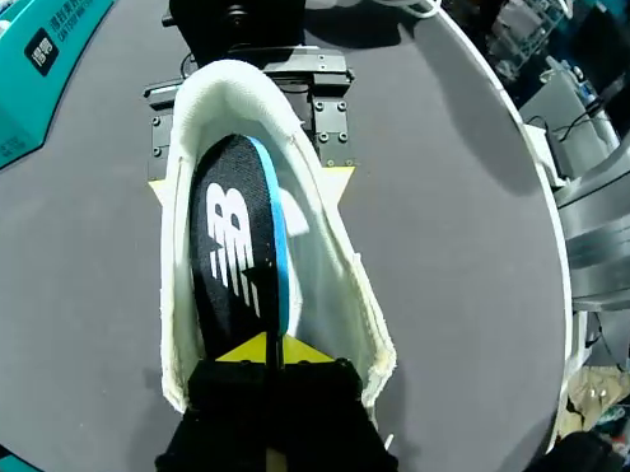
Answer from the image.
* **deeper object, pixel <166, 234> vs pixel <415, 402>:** Pixel <415, 402>.
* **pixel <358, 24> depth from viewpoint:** 27.5 cm.
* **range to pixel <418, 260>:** 20.6 cm.
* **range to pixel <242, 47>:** 13.1 cm.
